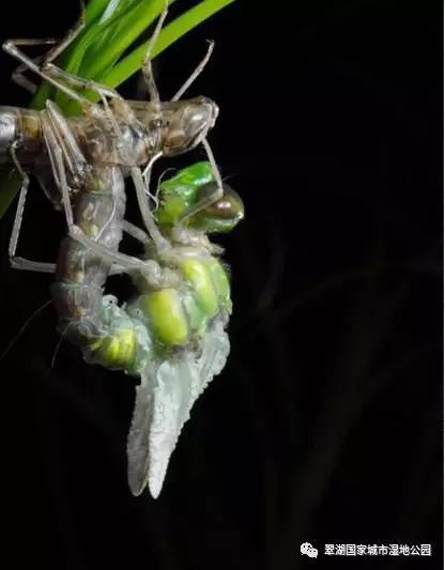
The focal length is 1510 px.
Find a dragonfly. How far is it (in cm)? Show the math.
Location: (170, 316)
Edge pixels: (138, 492), (196, 165)
Span in the image = √((196 − 138)² + (492 − 165)²) = 332 px
True span ≈ 3.2 cm
Distance = focal length × true span ÷ span in the image = 1510 × 3.2 ÷ 332 = 14.6 cm
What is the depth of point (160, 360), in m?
0.147
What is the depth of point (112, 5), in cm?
14.3
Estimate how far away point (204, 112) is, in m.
0.140
